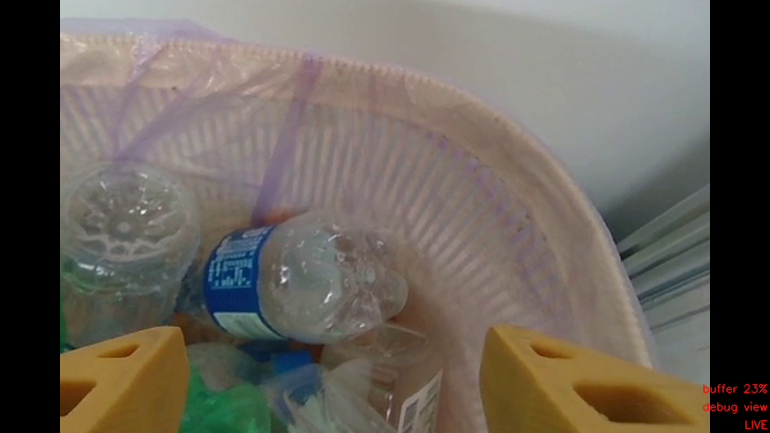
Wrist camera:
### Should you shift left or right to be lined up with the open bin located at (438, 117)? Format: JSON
{"result": "right"}

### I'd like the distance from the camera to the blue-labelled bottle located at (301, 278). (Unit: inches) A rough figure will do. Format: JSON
{"result_in": 8}

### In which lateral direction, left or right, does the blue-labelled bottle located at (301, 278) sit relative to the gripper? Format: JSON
{"result": "left"}

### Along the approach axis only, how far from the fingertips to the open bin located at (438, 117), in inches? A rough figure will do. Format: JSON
{"result_in": 4}

